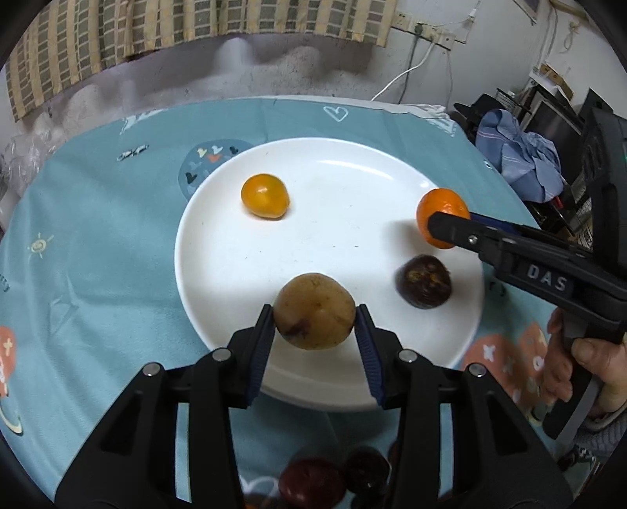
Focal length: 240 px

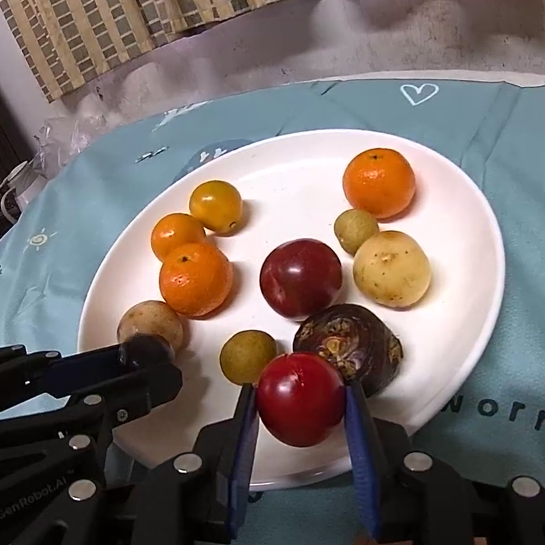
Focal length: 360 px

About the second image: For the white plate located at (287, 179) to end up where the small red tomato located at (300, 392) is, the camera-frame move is 1 centimetre to the right, 12 centimetres down and 16 centimetres back.
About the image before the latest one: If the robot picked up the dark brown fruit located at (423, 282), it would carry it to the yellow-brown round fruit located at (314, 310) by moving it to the left in the frame.
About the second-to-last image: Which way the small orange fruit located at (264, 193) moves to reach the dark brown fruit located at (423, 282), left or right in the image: right.
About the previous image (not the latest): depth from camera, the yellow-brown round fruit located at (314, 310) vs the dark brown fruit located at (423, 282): closer
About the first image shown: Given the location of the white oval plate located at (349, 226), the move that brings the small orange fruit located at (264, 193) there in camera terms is 7 centimetres to the right, 2 centimetres down and 3 centimetres forward.
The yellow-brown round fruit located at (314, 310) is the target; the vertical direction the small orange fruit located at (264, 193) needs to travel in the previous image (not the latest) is down.
